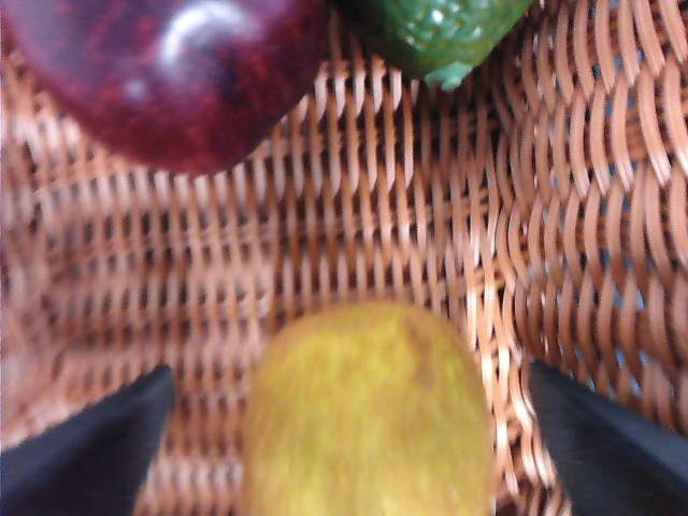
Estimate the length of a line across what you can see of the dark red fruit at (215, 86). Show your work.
Physical span ≈ 5.1 cm
Edge pixels: (46, 86), (310, 86)
Span in pixels = 310 − 46 = 264 px
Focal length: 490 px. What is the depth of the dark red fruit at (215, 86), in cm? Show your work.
Distance = focal length × physical span / span in pixels = 490 × 5.1 / 264 = 9.5 cm
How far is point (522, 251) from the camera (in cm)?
13.0
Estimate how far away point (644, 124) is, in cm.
9.4
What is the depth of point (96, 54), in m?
0.084
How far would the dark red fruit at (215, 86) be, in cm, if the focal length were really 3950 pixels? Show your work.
Distance = focal length × physical span / span in pixels = 3950 × 5.1 / 264 = 76.3 cm
